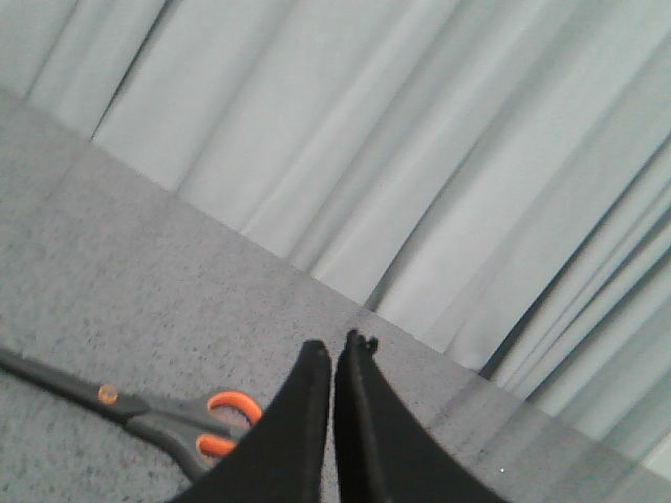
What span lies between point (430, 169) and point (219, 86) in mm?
272

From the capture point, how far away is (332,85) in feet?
1.953

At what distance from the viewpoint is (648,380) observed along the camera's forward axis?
0.865m

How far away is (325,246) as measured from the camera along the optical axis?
0.683 metres

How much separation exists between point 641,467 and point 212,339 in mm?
904

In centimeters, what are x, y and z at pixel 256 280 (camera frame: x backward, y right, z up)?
(-55.5, -8.6, -5.3)

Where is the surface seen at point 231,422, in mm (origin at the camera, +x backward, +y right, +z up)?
(-342, -69, -126)

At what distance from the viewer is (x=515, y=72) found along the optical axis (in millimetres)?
632

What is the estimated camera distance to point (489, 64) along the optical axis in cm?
60.5

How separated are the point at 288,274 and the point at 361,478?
0.565 m

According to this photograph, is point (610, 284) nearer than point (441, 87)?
No

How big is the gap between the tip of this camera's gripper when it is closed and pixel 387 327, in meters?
0.603

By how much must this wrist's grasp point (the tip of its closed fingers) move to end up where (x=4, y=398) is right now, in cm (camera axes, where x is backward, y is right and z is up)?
(-13.5, -15.9, -4.8)

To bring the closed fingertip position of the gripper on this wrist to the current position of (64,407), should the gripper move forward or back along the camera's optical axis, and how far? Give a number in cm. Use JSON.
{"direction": "forward", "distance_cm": 15.4}

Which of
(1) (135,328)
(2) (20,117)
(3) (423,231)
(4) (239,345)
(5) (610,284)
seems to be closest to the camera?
(1) (135,328)

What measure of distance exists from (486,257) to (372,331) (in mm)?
193

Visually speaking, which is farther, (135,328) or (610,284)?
(610,284)

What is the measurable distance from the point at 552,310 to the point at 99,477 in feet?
2.245

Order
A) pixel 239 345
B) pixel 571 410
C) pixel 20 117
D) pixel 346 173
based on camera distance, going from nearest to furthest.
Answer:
pixel 239 345 → pixel 20 117 → pixel 346 173 → pixel 571 410

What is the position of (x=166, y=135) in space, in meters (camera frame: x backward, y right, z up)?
(-0.577, -0.189, 0.106)

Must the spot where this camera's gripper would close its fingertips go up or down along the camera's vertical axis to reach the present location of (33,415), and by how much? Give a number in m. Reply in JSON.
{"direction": "down", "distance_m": 0.057}

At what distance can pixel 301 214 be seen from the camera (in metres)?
0.644

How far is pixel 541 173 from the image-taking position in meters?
0.680

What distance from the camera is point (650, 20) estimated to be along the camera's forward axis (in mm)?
634

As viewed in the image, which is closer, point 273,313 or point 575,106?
point 273,313

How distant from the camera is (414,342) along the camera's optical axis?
727 mm

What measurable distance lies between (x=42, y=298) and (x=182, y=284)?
5.27 inches
